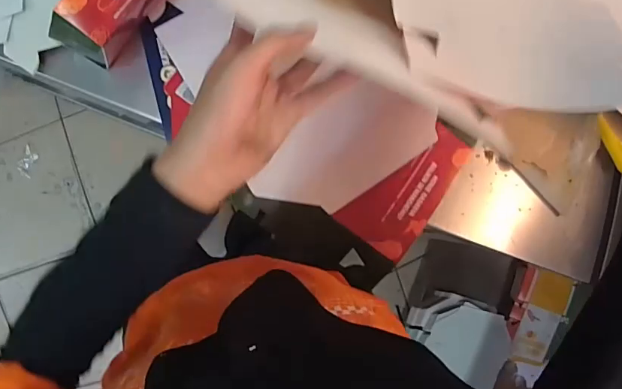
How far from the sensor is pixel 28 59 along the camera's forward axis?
439 millimetres

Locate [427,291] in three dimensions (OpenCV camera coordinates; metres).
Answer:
(0.335, 0.280, 1.273)

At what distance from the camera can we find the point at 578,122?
21.99 inches

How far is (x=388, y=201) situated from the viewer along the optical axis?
54.2 centimetres

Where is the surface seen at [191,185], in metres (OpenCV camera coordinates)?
(-0.071, -0.005, 0.269)

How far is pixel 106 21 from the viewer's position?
0.38 metres

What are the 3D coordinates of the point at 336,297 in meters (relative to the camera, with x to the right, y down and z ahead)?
(0.021, 0.082, 0.364)

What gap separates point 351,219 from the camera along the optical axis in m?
0.54

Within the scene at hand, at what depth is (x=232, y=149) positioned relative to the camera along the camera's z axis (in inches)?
10.65

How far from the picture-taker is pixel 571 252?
1.982 feet

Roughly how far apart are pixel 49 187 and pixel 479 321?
1268 millimetres

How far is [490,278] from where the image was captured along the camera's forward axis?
4.353ft

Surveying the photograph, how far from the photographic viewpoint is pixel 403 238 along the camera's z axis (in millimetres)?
554

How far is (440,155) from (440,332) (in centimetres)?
73.4
